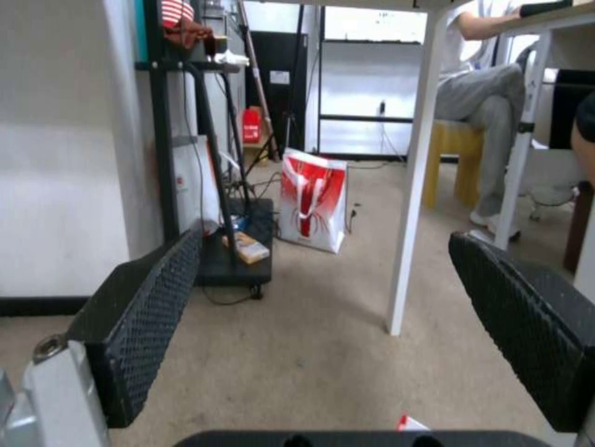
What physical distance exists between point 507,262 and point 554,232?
210.3 cm

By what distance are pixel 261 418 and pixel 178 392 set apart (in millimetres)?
215

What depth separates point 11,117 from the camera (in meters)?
0.769

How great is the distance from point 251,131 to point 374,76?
122.2 cm

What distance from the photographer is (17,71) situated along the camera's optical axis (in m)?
0.741

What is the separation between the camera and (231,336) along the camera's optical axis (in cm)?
89.4

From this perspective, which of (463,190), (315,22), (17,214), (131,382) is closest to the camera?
(131,382)

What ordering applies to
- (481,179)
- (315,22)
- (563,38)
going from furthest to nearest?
(315,22), (481,179), (563,38)

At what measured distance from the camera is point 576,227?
130.6cm

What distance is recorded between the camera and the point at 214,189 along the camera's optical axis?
1.125 meters

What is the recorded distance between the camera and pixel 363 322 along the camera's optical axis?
97.0cm

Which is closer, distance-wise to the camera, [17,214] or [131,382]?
[131,382]

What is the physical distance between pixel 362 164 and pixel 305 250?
1692mm

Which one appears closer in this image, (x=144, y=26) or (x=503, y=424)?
(x=503, y=424)

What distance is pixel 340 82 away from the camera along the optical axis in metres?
2.781

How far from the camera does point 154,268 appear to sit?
0.086 metres

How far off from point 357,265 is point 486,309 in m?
1.197

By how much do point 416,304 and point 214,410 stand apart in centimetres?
72.2

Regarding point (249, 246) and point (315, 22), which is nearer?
point (249, 246)

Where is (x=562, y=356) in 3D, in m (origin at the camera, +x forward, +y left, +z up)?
(0.072, -0.064, -0.024)

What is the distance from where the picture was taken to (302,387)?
754 millimetres

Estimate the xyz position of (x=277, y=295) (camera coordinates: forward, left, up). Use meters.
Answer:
(1.075, 0.078, -0.191)

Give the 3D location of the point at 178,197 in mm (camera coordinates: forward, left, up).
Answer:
(1061, 428, 72)
